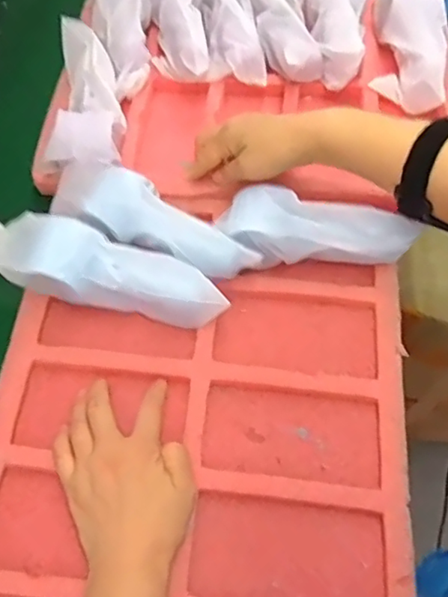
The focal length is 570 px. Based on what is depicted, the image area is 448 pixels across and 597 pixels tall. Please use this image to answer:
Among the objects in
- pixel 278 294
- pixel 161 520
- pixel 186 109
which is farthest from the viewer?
pixel 186 109

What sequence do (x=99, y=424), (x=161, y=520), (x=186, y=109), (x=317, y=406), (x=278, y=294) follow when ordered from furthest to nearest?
(x=186, y=109)
(x=278, y=294)
(x=317, y=406)
(x=99, y=424)
(x=161, y=520)

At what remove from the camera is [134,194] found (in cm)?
50.3

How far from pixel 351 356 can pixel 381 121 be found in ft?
0.63

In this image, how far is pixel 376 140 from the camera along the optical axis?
46.3 cm

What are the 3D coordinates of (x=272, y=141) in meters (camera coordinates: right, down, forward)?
(0.040, -0.133, 0.498)

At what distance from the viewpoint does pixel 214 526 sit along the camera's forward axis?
0.41m

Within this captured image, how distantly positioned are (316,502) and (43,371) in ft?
0.81

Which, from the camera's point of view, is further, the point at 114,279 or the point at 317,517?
the point at 114,279

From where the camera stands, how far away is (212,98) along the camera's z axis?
65.1 cm

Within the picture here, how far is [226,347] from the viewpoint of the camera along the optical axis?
487mm

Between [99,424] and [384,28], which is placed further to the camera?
[384,28]

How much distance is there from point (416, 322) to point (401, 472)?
15.22 inches

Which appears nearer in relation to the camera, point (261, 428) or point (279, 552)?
point (279, 552)

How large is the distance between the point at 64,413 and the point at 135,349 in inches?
3.19

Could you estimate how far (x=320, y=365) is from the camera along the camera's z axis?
0.49 m

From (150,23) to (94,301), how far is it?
1.257ft

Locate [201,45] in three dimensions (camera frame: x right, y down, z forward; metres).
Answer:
(-0.025, -0.270, 0.624)

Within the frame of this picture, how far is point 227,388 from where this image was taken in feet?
1.55

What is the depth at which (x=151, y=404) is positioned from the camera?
428 mm

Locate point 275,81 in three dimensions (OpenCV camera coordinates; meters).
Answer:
(0.055, -0.240, 0.651)

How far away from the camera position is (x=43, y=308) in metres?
0.50

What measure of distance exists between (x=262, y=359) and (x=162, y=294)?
0.341 feet
